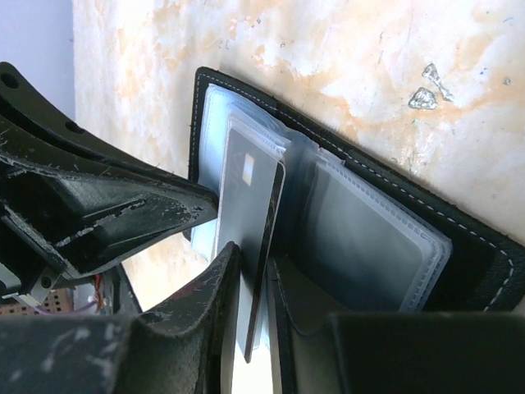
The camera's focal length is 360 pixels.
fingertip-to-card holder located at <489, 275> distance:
8.7 cm
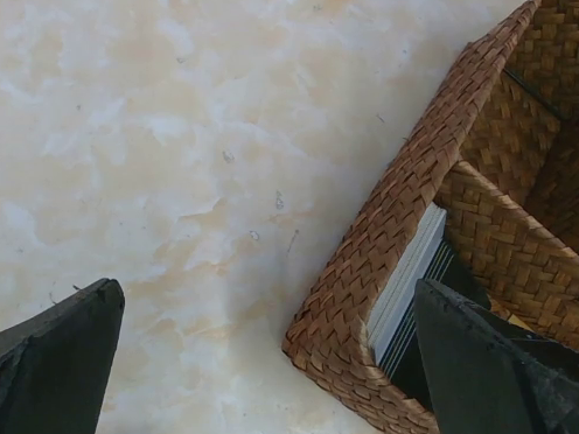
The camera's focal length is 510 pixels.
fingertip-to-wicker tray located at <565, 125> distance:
31.1 cm
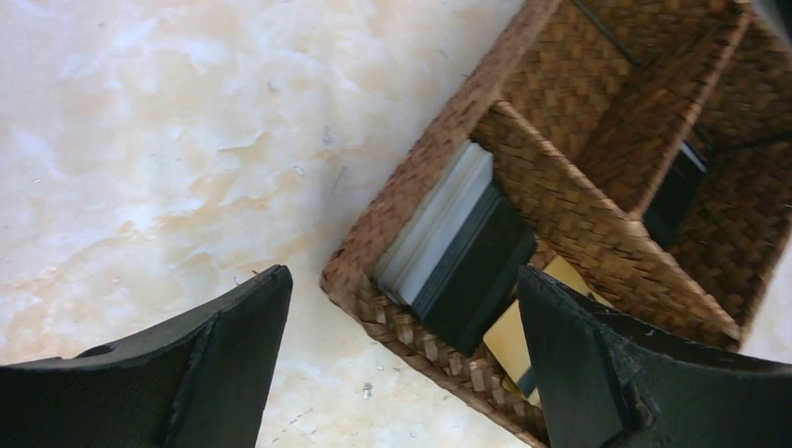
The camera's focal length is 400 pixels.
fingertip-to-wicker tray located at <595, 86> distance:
22.5 cm
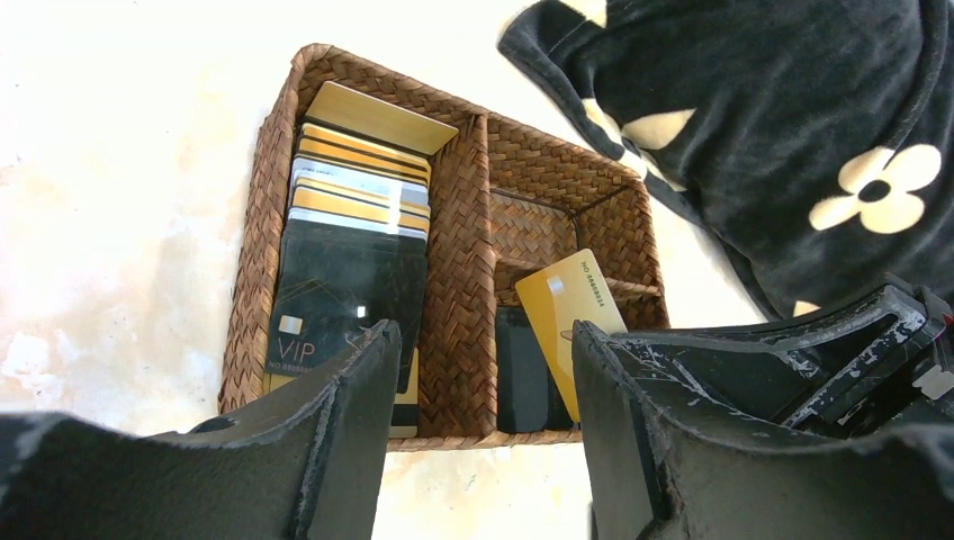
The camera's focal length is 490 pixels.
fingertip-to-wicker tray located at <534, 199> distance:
26.9 cm
